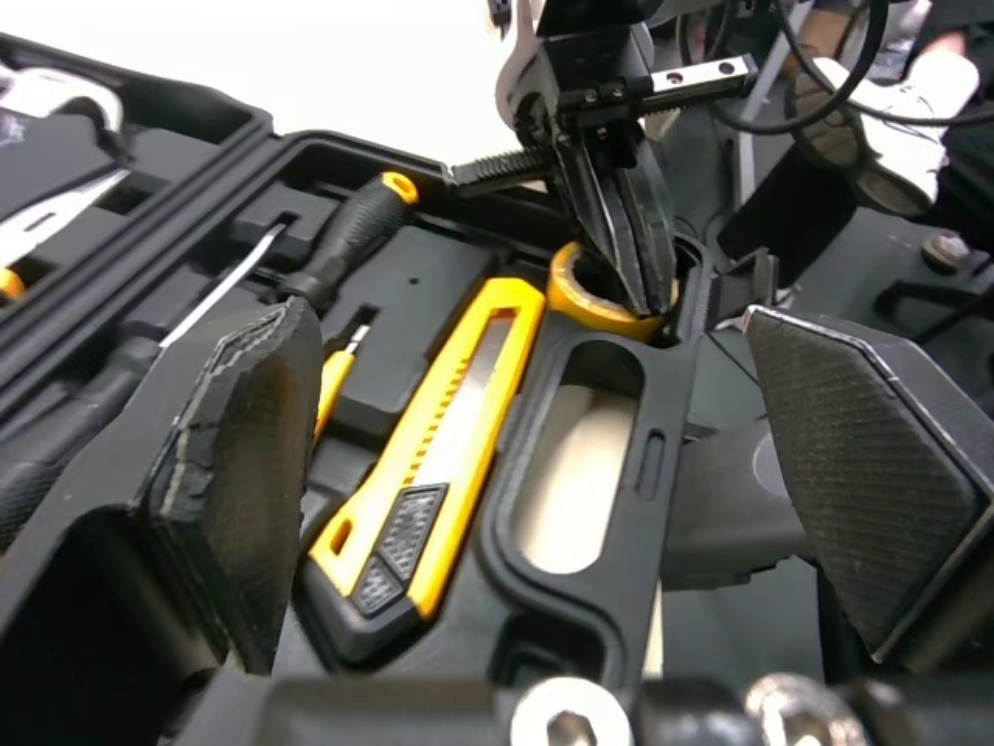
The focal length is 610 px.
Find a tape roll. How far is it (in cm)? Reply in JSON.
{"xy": [567, 296], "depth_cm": 23.5}
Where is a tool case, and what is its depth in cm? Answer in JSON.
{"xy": [129, 268], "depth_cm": 21.3}
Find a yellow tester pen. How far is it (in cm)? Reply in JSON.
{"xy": [378, 566], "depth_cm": 17.3}
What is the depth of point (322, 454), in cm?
20.1
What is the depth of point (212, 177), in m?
0.251
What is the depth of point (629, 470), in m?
0.198
